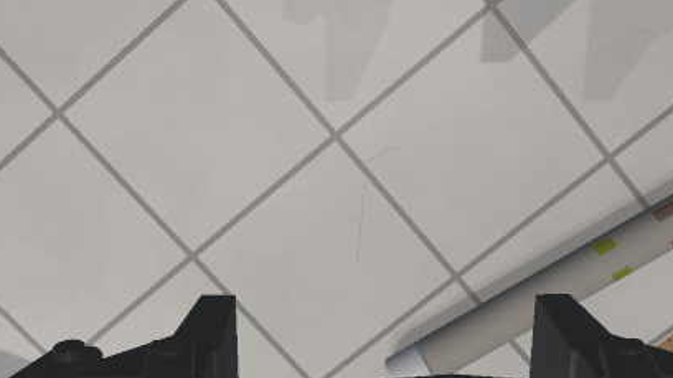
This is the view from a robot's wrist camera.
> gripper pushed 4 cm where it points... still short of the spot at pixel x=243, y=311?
Yep.
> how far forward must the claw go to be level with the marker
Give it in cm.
4.9 cm.
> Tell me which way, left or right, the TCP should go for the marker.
Right.
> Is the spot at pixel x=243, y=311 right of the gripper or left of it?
Left.
